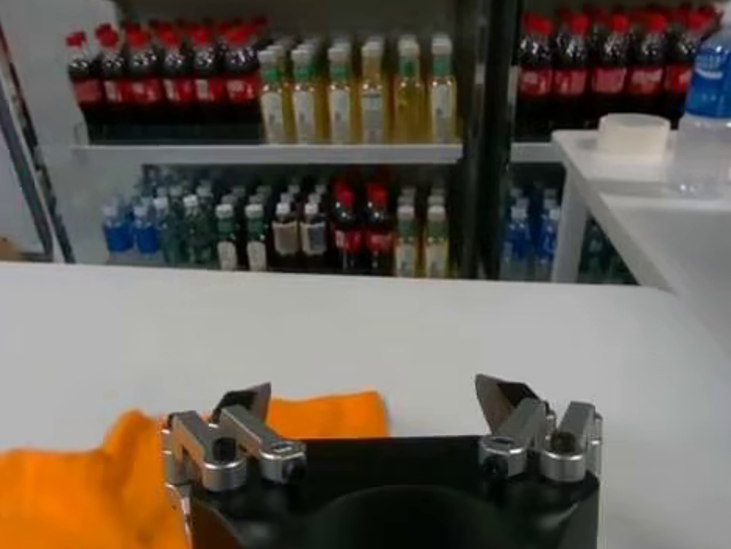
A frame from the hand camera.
Taking pixel (607, 398) as the reference, pixel (7, 236) is farther away by one thousand seven hundred seven millimetres.
Given pixel (106, 228) and pixel (384, 339), the farther one from the lens is pixel (106, 228).
Along the camera's viewing axis, pixel (314, 312) is three hundred ninety-six millimetres out.
From the lens, pixel (476, 186) is about one thousand nine millimetres away.
Pixel (164, 97) has a depth from the camera of one thousand one hundred twelve millimetres.
